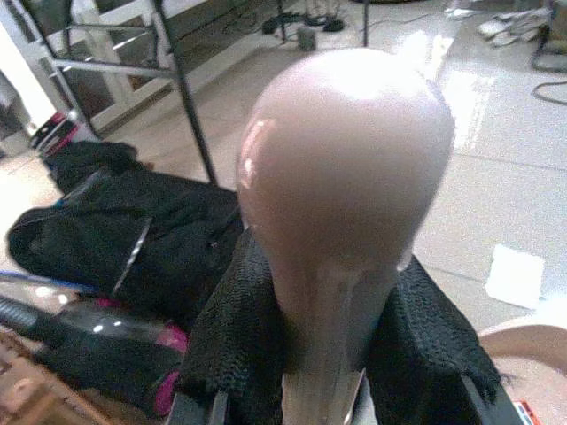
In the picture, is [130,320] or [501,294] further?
[501,294]

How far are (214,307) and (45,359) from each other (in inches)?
25.52

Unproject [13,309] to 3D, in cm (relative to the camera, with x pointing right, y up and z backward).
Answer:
(-40.8, -14.2, -53.6)

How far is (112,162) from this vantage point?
1.024 m

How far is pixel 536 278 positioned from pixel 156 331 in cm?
85.4

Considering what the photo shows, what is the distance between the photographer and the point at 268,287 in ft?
0.213

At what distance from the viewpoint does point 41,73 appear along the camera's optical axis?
1.330 m

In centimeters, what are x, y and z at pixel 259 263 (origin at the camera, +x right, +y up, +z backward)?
(-0.5, -0.9, -6.7)

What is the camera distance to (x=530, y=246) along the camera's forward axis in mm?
912

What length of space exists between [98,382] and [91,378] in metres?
0.014

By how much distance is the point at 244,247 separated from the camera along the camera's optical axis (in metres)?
0.074

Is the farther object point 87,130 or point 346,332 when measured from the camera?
point 87,130

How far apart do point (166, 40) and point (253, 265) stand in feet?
3.045

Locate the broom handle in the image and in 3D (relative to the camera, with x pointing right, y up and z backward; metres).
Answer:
(345, 178), at (0.009, 0.006, -0.056)

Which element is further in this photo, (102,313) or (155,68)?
(155,68)

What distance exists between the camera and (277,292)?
60 millimetres

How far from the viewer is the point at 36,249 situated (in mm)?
675

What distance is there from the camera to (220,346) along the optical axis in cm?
6.1
